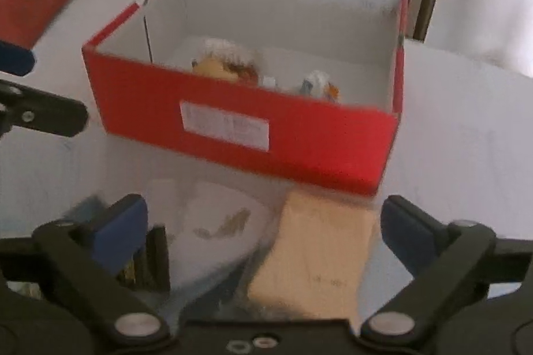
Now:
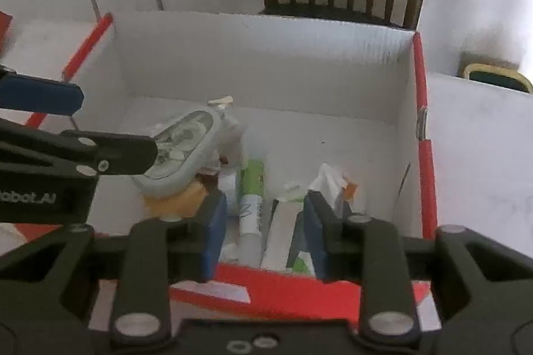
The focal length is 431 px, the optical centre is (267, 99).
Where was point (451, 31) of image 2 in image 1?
[456, 50]
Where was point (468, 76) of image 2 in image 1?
hidden
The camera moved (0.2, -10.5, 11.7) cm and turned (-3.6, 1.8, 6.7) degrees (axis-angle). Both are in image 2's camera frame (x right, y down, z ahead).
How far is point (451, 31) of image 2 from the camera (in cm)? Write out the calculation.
Same point in image 1: (456, 50)
Lens distortion: too large to triangulate
Estimated depth: about 113.9 cm
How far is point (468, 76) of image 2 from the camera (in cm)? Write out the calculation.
Same point in image 1: hidden, so can't triangulate
Estimated depth: about 113.0 cm
